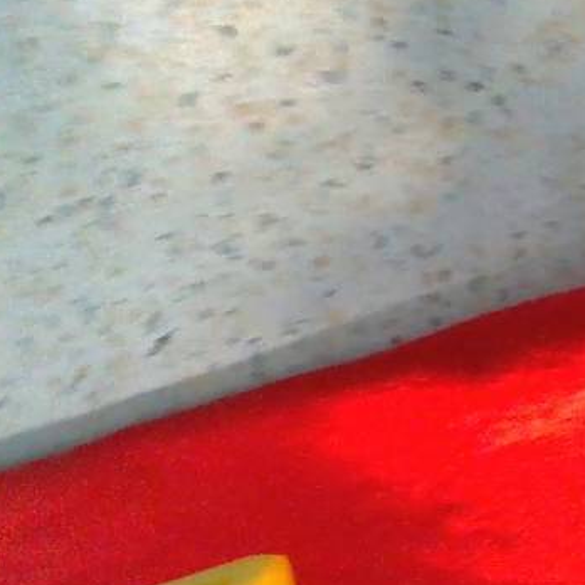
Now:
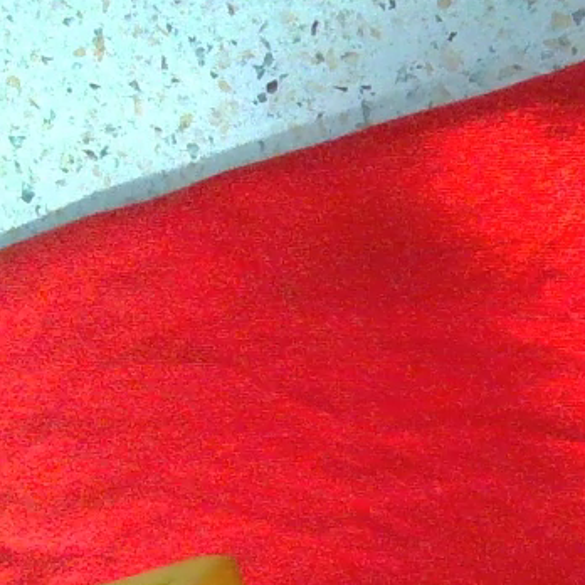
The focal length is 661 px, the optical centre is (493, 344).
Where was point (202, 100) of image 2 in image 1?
[102, 353]
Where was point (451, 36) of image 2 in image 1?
[329, 293]
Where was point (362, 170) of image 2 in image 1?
[261, 423]
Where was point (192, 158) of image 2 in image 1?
[99, 406]
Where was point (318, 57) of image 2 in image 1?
[209, 314]
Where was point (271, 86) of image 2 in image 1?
[167, 340]
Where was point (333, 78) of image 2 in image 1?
[226, 332]
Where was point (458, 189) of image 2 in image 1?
[353, 438]
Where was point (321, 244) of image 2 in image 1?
[231, 488]
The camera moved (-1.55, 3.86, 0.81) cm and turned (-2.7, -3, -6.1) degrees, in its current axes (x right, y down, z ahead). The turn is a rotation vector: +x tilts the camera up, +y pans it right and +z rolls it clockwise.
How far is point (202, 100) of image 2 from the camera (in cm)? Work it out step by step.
Match in image 1: (102, 353)
Lens distortion: small
Without the rotation = (102, 353) rotated by (2.7, 3, 6.1) degrees = (149, 283)
Shift in y = 283 - 100 = 183 px
Pixels from centre = 283 - 344 = -61 px
Depth = (focal length * move down - pixels from centre * move ahead) / shift = (661 * 3.86 - (-61) * 0.81) / 183 = (2551.46 - (-49.41)) / 183 = 2600.87 / 183 = 14.2 cm
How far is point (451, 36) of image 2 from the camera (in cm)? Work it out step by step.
Match in image 1: (329, 293)
Lens distortion: small
Without the rotation = (329, 293) rotated by (2.7, 3, 6.1) degrees = (372, 247)
Shift in y = 247 - 36 = 211 px
Pixels from centre = 247 - 344 = -97 px
Depth = (focal length * move down - pixels from centre * move ahead) / shift = (661 * 3.86 - (-97) * 0.81) / 211 = (2551.46 - (-78.57)) / 211 = 2630.03 / 211 = 12.5 cm
